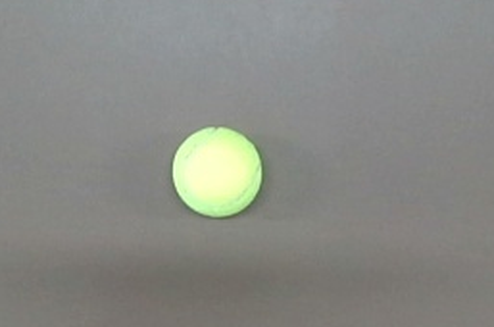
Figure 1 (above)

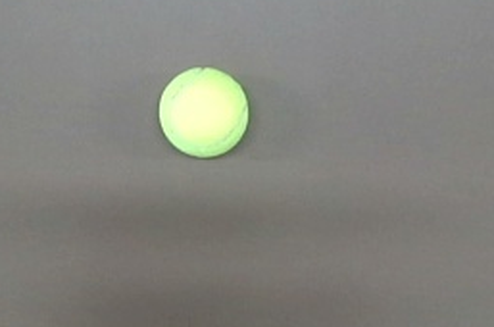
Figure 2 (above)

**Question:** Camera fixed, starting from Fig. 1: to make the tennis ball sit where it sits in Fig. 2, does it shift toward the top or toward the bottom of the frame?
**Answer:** toward the top

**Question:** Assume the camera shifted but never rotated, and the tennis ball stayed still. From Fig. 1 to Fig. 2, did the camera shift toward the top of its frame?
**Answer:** no

